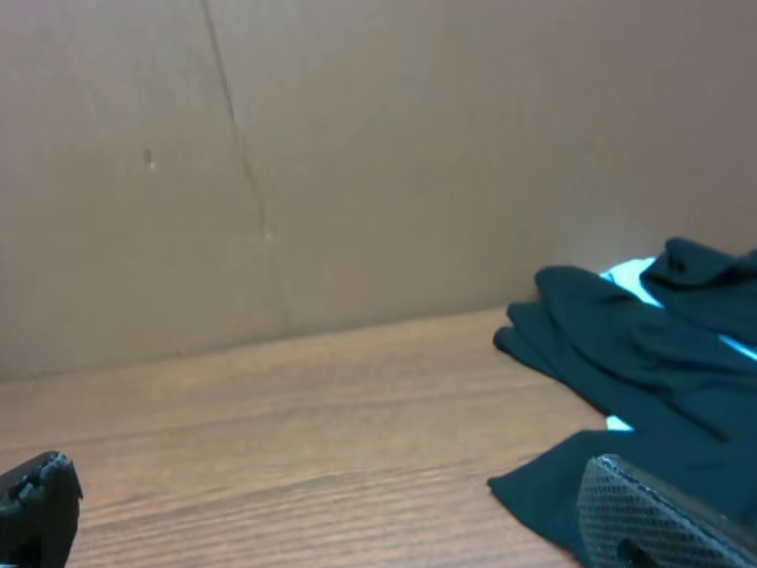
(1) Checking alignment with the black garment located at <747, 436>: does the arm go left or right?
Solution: right
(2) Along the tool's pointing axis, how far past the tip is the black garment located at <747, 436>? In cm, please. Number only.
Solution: 19.3
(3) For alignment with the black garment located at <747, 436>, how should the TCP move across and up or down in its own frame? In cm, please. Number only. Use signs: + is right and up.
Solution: (26.1, -15.2)
